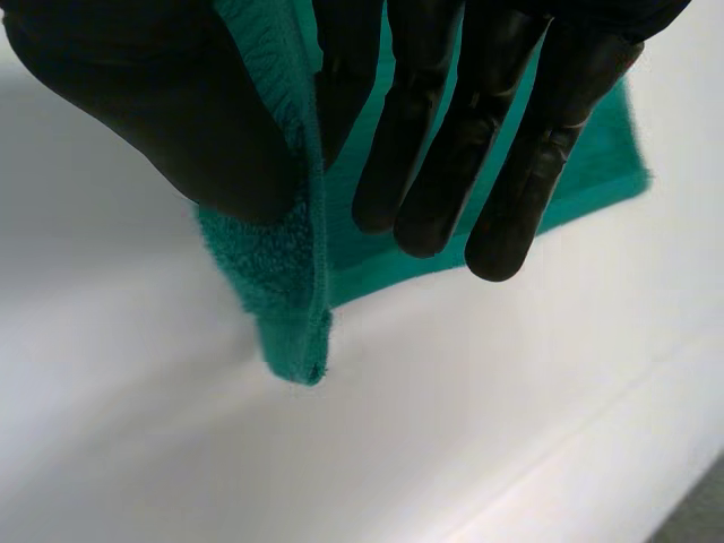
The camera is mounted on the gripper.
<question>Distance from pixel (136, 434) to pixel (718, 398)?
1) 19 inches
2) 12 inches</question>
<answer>1) 19 inches</answer>
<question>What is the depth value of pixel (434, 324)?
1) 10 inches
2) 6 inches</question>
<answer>1) 10 inches</answer>
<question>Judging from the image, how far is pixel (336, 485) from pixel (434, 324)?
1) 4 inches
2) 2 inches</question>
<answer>1) 4 inches</answer>
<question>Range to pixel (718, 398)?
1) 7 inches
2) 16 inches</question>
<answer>2) 16 inches</answer>
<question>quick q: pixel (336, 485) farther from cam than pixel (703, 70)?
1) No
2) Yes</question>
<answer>1) No</answer>
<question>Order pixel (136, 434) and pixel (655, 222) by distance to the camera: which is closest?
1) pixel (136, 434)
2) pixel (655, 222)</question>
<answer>1) pixel (136, 434)</answer>
